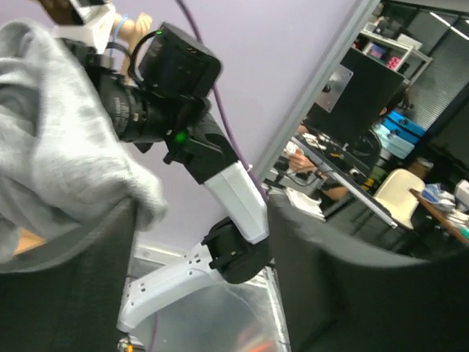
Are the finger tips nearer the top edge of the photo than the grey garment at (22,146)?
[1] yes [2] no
[2] no

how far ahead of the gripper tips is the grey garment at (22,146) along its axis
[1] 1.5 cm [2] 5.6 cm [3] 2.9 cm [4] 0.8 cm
[2] 5.6 cm

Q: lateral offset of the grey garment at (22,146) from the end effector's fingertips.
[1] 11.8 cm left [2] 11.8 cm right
[1] 11.8 cm left

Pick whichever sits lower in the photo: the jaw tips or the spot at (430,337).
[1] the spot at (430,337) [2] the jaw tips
[1] the spot at (430,337)

